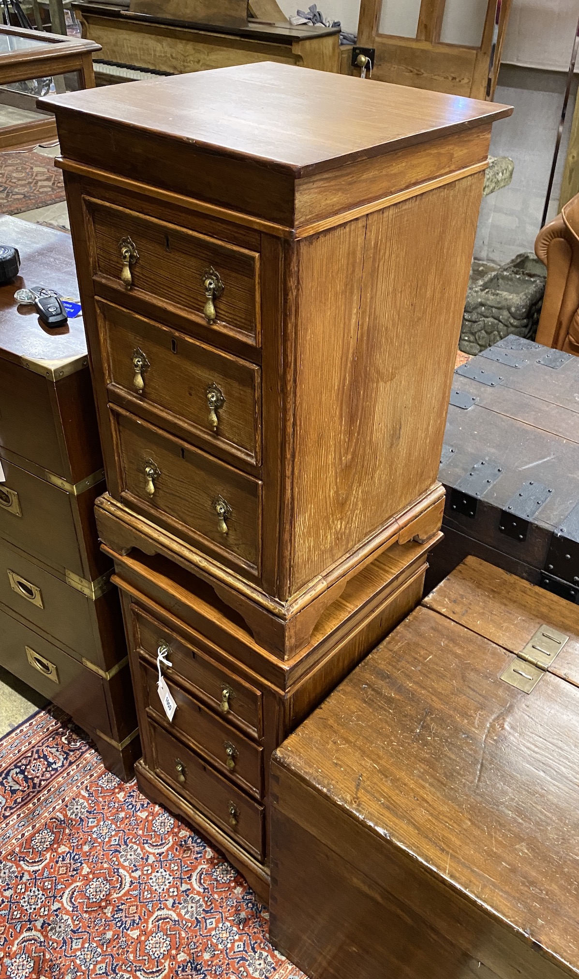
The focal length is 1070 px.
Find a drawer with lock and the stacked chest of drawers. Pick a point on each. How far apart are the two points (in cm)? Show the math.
Drawer with lock: at (175, 271), depth ≈ 138.7 cm
Stacked chest of drawers: at (267, 393), depth ≈ 135.8 cm
Gap across the image ≈ 20.1 cm
Depth gap = 138.7 - 135.8 = 2.9 cm
Distance = √(gap across the image² + depth gap²) = √(20.1² + 2.9²) = 20.3 cm
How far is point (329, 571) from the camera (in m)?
1.584
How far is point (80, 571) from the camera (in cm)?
189.6
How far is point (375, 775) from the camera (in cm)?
157.2
